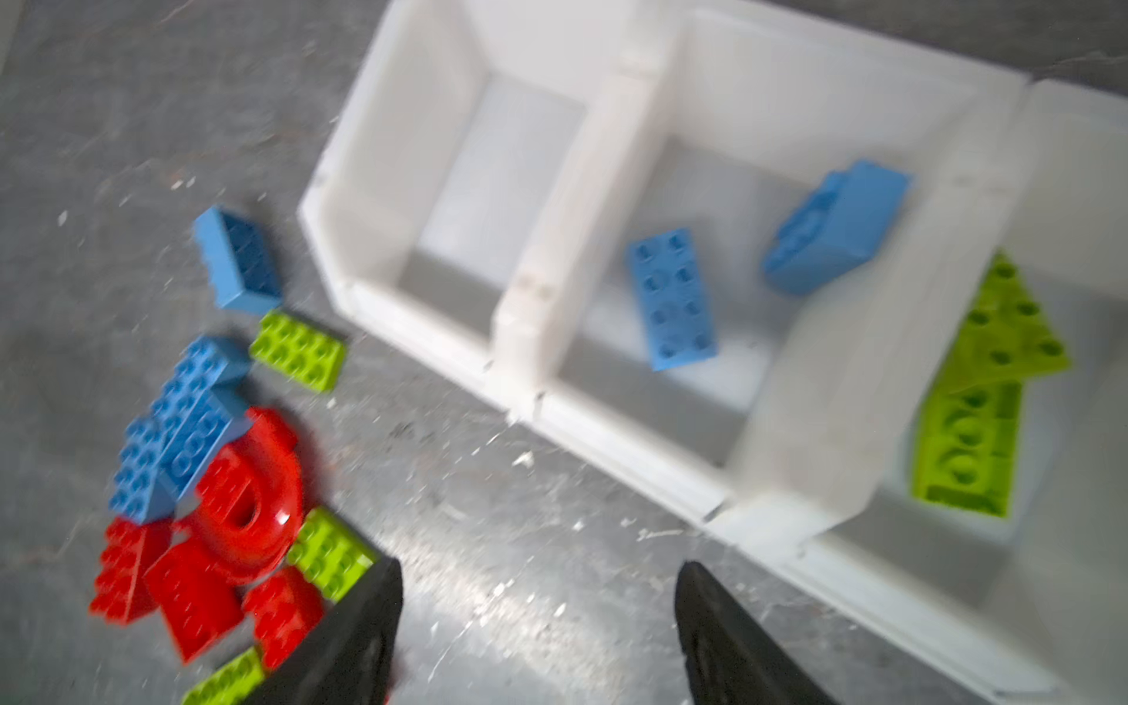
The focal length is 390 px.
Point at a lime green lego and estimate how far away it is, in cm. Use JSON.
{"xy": [291, 348], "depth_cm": 26.7}
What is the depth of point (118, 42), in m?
0.342
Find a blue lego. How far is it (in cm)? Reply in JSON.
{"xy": [832, 233], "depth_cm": 14.7}
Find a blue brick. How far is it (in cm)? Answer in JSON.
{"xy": [229, 238], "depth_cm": 26.2}
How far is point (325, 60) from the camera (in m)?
0.289
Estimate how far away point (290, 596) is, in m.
0.245
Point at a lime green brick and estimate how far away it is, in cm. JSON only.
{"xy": [237, 679], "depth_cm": 24.8}
